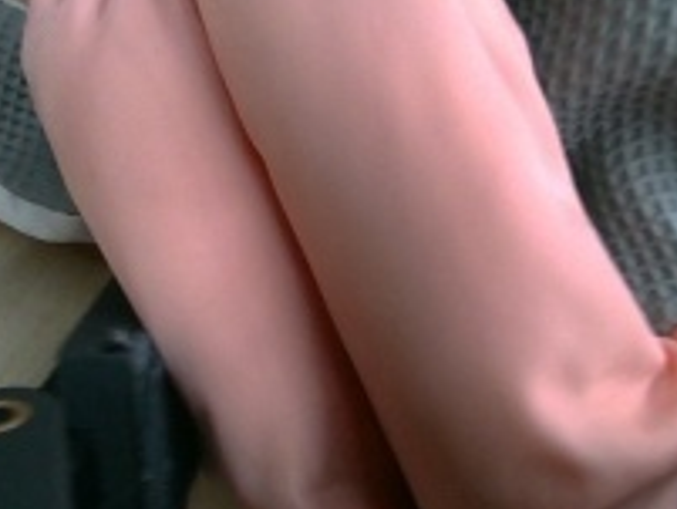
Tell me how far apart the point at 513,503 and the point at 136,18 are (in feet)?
0.180

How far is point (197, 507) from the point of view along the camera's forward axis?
0.084 metres

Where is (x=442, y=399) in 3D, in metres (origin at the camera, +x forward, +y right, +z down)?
(0.062, 0.009, 0.012)

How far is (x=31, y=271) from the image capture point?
10.0cm

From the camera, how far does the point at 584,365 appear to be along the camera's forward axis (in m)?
0.061

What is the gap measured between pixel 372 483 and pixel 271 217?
0.027m

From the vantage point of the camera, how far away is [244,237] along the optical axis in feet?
0.222

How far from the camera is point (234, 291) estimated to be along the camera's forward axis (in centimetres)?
6.8

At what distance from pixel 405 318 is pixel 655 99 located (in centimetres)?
3.1

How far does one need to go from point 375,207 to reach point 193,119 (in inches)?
0.77

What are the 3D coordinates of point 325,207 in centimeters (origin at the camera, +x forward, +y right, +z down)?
(6.3, -0.1, -0.4)

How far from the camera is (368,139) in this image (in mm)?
59

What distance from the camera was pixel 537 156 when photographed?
6.0cm

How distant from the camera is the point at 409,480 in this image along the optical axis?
0.227 ft

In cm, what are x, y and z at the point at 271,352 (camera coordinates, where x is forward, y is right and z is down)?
(6.8, -0.6, 0.9)

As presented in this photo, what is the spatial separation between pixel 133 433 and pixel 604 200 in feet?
0.161

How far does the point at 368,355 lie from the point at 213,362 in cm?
1.5

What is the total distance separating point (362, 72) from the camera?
0.059m
